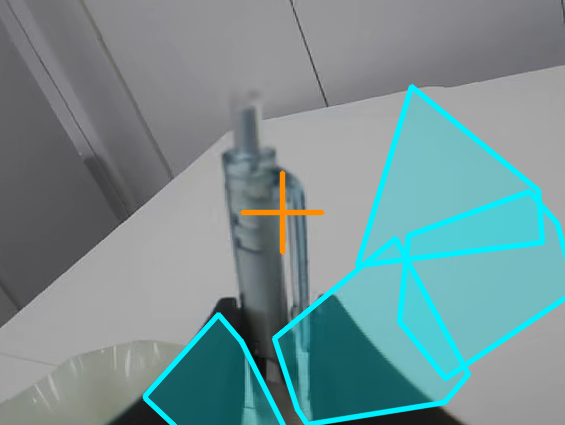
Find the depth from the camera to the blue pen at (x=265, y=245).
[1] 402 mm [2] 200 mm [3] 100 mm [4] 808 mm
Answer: 3
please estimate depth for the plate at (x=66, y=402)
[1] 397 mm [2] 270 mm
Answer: 1
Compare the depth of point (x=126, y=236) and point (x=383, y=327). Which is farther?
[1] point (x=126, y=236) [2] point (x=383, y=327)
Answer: 1
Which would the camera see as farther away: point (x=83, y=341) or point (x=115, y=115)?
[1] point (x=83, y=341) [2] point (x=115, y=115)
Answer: 2
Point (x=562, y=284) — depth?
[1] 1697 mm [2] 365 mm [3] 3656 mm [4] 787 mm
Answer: 2
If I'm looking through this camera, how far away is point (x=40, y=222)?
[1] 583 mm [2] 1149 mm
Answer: 2
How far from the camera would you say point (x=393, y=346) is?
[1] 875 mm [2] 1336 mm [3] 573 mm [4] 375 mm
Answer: 4
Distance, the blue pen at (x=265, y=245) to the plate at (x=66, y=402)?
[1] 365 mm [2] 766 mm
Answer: 1
